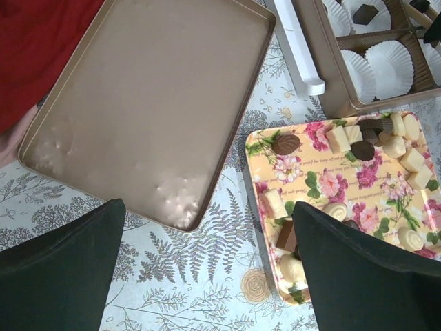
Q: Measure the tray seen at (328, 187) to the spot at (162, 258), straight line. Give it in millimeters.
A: I'd say 232 millimeters.
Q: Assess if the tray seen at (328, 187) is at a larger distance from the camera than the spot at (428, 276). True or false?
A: True.
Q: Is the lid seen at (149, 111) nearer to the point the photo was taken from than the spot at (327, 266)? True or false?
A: False.
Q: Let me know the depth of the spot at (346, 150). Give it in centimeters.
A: I'd say 39.6 centimeters.
